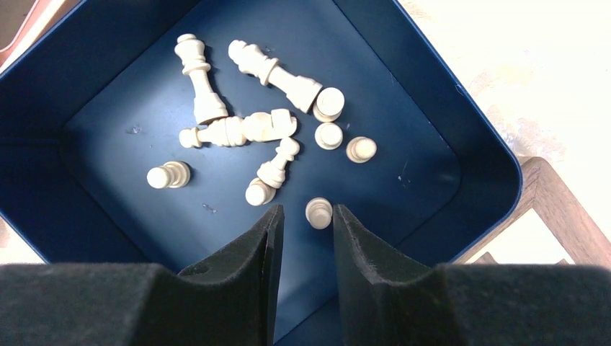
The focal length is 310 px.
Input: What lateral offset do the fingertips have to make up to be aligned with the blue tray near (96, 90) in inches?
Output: 4.8 left
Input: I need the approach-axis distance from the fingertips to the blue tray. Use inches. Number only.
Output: 2.7
